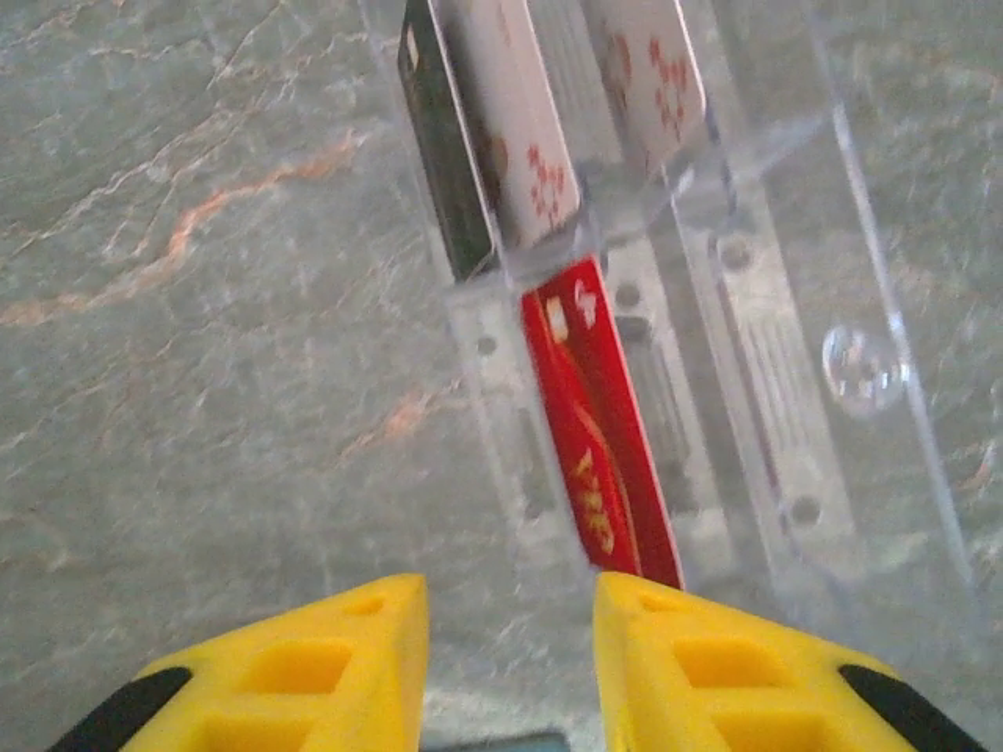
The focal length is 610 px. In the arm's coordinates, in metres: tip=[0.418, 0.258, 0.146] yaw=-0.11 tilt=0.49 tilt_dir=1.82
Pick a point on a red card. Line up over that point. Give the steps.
Red card: pixel (590, 403)
Going straight down, the gripper lands at: (565, 487)
Offset right in the picture ≈ 0.008 m
Offset up in the picture ≈ 0.026 m
Picture right, in the arm's axes = (cos(yaw), sin(yaw)) = (cos(-0.11), sin(-0.11)) = (0.994, -0.110)
Picture up, in the arm's axes = (-sin(yaw), cos(yaw)) = (0.110, 0.994)
Move = offset right × picture right + offset up × picture up = 0.008 × (0.994, -0.110) + 0.026 × (0.110, 0.994) = (0.011, 0.025) m
Target = tip + move = (0.418, 0.258) + (0.011, 0.025) = (0.429, 0.283) m
Length of the move = √(0.011² + 0.025²) = 0.027 m
Lined up already (within 0.02 m)? 0.027 ≥ 0.02, so no
